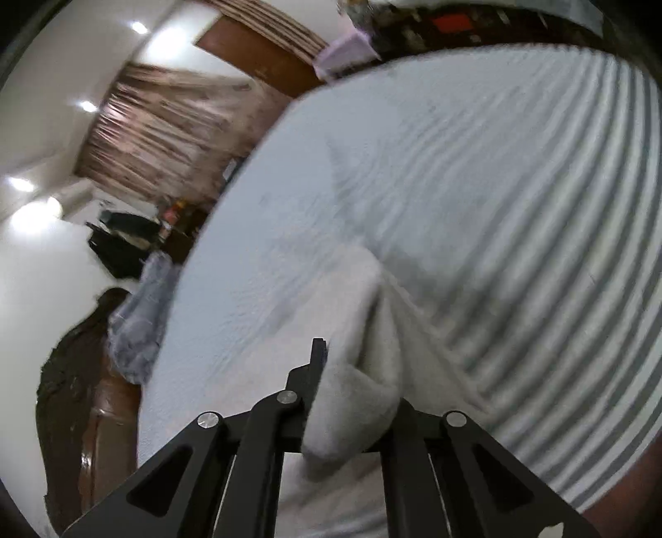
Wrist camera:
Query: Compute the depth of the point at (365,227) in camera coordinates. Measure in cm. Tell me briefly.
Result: Roughly 19.6 centimetres from the viewpoint.
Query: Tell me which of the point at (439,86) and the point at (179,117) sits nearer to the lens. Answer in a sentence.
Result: The point at (439,86) is the nearer one.
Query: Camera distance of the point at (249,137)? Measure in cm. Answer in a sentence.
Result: It's 264.4 centimetres away.
